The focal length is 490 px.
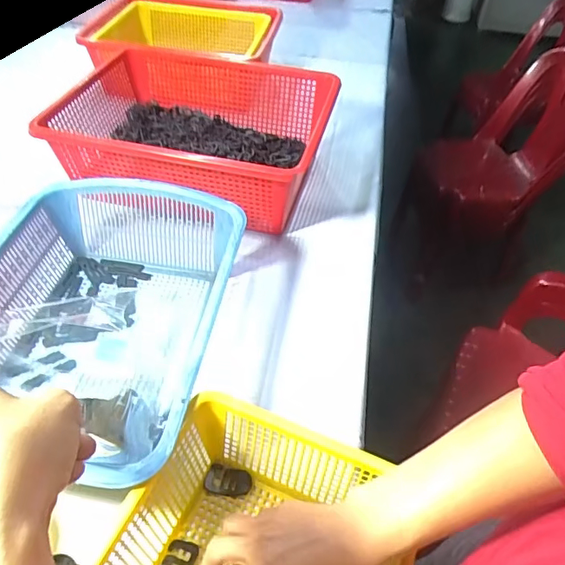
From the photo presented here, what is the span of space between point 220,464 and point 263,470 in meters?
0.043

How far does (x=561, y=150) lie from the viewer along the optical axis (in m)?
1.324

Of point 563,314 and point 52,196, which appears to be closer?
point 52,196

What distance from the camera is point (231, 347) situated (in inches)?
27.71

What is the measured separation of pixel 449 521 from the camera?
0.997 ft

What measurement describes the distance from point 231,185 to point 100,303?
0.732 ft

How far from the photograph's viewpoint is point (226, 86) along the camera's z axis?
832mm

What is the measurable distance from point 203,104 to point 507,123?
111.6cm

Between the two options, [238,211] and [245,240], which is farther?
[245,240]

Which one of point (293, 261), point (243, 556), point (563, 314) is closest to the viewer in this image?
point (243, 556)

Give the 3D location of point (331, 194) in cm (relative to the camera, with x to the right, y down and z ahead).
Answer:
(7.8, -14.0, 78.8)

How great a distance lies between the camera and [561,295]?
0.938m

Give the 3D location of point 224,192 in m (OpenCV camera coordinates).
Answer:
(-0.078, -0.120, 0.662)

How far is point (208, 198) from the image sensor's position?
59.7 cm

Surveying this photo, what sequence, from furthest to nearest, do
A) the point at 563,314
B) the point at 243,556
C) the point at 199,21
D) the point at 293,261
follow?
the point at 199,21 > the point at 563,314 > the point at 293,261 > the point at 243,556

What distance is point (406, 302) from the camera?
5.546 ft

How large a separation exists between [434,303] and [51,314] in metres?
1.372

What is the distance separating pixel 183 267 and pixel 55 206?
0.574 ft

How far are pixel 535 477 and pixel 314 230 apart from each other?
0.504 meters

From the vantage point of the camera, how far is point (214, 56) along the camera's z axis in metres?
0.816

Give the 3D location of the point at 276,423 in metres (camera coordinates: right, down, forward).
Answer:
(-0.005, 0.119, 0.419)

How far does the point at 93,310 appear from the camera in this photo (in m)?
0.607

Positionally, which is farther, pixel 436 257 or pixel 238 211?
pixel 436 257
